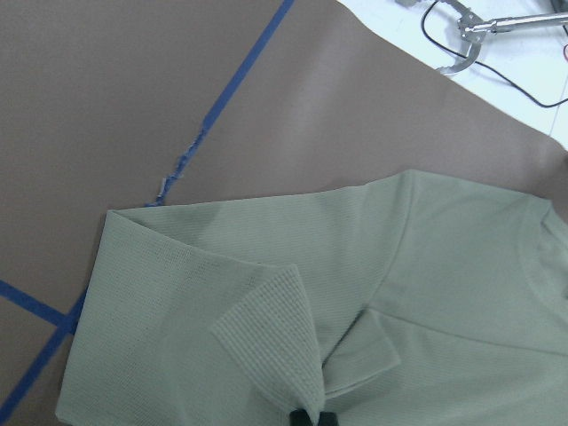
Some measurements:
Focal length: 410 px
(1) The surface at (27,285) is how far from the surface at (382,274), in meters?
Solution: 0.299 meters or so.
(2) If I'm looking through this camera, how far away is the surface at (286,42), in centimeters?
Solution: The surface at (286,42) sits about 42.9 centimeters away.
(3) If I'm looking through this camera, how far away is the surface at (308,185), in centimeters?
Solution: Looks like 39.3 centimeters.
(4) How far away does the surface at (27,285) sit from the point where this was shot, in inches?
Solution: It's about 12.6 inches away.
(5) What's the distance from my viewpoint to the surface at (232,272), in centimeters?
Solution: Somewhere near 32.0 centimeters.
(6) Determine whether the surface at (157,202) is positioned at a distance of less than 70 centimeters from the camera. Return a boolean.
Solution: True
